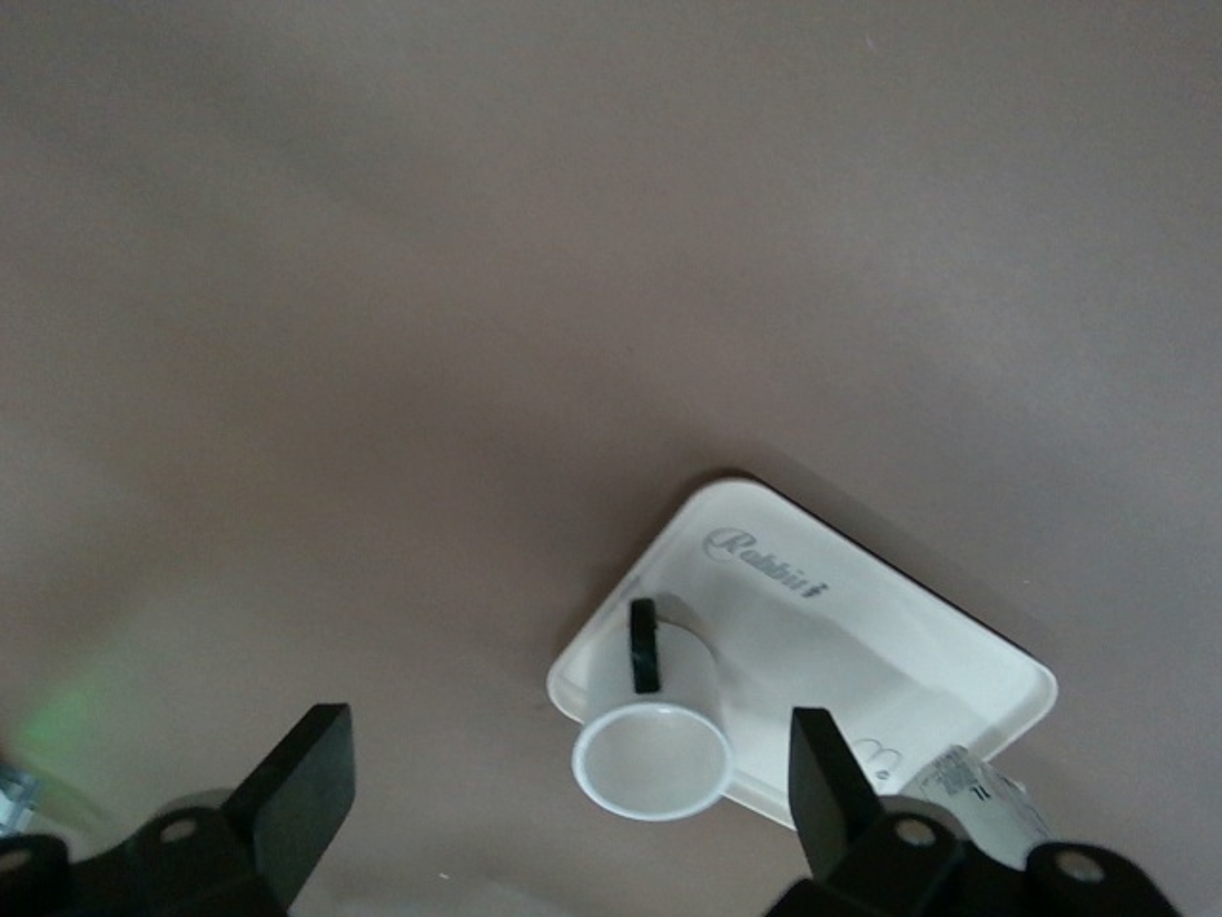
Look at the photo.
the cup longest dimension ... 0.120m.
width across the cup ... 0.082m.
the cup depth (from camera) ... 0.483m.
